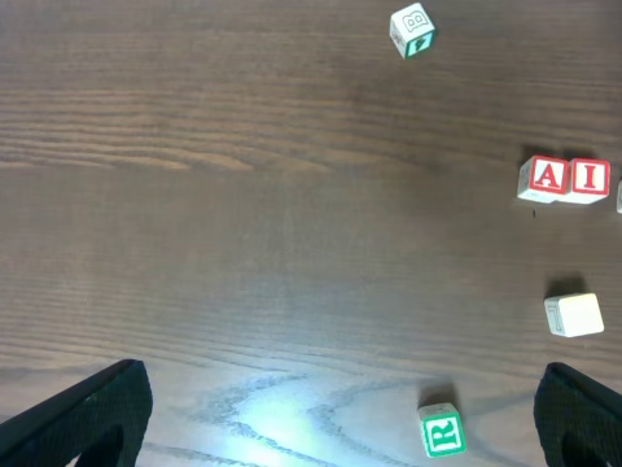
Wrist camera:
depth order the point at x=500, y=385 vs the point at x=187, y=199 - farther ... point at x=187, y=199
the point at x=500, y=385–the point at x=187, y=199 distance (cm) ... 32.3
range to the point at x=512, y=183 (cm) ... 36.5
